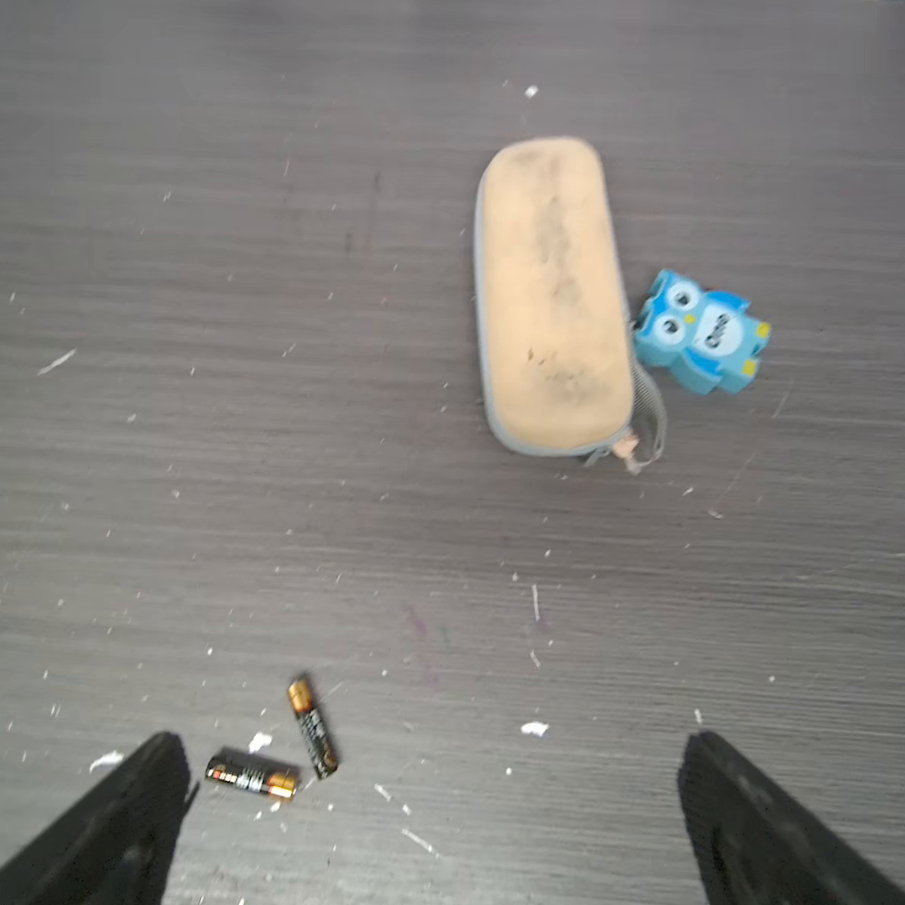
With the blue owl-shaped block located at (697, 333) as the goal, is the required motion of the beige oblong case located at (550, 285) to the left or to the right in the image?
a: left
b: right
Answer:
b
Is the width of the beige oblong case located at (550, 285) greater than 20 cm?
a: Yes
b: No
Answer:
b
